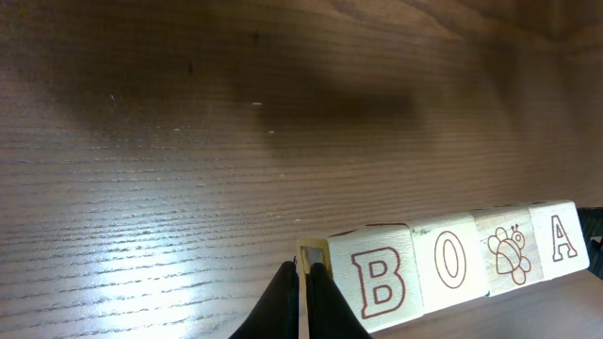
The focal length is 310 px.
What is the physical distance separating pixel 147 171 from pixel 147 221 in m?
0.03

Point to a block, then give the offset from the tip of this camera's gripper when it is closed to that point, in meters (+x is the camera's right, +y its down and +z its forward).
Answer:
(564, 239), offset (0.118, -0.003, 0.040)

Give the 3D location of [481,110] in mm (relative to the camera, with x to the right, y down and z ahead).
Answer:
(147, -50, 252)

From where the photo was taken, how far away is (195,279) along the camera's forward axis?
0.17m

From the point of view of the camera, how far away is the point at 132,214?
15.1cm

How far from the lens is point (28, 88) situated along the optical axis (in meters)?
0.12

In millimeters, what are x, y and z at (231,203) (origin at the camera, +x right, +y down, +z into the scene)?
(-41, 19, 172)

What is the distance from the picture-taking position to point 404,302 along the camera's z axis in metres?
0.10

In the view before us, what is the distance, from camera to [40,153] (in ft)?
0.43

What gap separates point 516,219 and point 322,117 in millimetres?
112

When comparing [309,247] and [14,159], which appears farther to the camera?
[14,159]

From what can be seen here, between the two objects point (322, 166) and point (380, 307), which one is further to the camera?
point (322, 166)

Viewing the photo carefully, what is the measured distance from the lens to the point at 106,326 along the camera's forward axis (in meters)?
0.16

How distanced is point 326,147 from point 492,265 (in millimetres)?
108

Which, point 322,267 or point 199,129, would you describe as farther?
point 199,129

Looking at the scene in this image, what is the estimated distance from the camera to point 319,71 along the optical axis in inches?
7.11

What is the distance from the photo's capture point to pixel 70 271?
0.14 m

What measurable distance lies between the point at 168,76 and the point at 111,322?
0.13 meters
